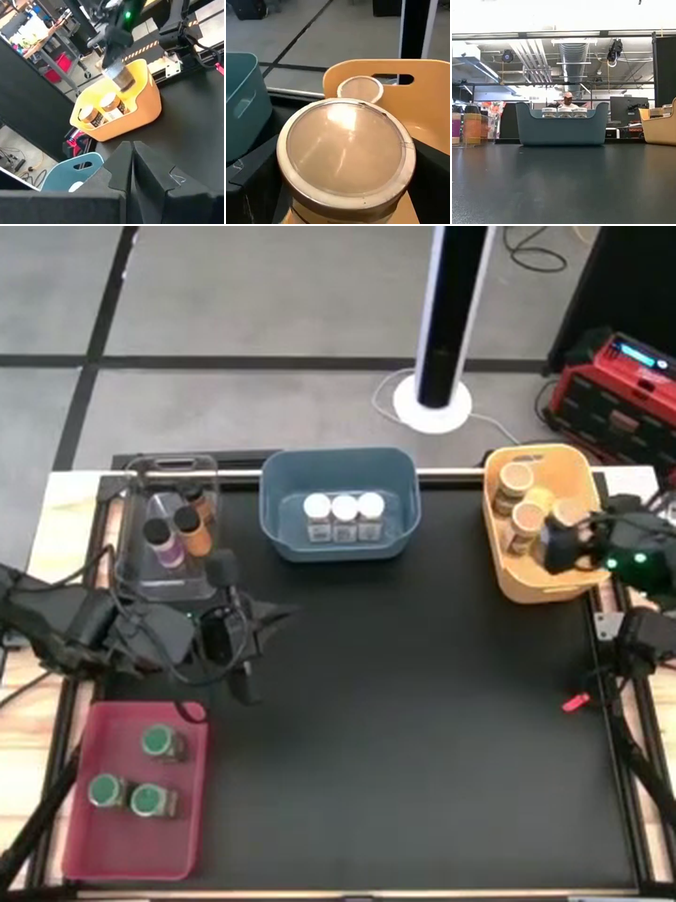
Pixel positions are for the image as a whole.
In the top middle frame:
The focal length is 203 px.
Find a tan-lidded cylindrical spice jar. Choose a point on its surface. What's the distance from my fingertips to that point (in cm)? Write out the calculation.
Where the fingertips would meet: at (346, 146), depth ≈ 10.9 cm
Tan-lidded cylindrical spice jar: at (346, 155), depth ≈ 8.1 cm
Forward = object depth - fingertip depth = 8.1 - 10.9 = -2.8 cm
Right of the fingertips ≈ -0.2 cm
Down from the fingertips ≈ -0.1 cm
Straight-line distance = √(forward² + right² + down²) = √((-2.8)² + (-0.2)² + (-0.1)²) = 2.8 cm
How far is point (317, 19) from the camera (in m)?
2.986
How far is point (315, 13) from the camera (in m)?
3.119
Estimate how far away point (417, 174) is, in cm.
8.5
